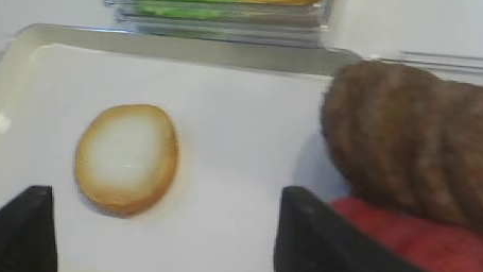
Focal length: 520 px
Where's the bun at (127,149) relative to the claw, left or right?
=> left
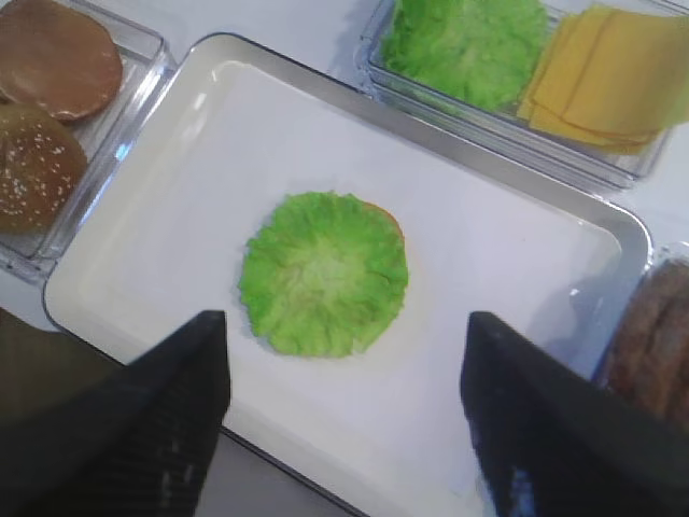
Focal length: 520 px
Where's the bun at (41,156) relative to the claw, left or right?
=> left
